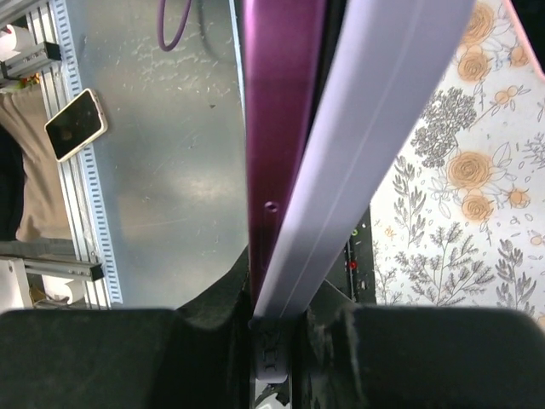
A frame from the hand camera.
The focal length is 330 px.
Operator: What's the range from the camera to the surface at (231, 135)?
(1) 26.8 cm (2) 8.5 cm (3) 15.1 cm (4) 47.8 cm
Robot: 4
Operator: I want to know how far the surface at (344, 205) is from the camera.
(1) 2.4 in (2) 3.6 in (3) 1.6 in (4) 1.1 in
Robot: 1
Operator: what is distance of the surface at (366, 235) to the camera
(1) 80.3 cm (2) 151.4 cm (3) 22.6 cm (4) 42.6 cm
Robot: 4
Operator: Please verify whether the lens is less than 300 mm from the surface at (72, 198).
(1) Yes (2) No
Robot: 2
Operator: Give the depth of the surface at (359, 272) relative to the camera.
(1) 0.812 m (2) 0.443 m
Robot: 2
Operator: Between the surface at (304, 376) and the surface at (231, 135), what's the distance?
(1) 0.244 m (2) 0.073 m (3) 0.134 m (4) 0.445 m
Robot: 4
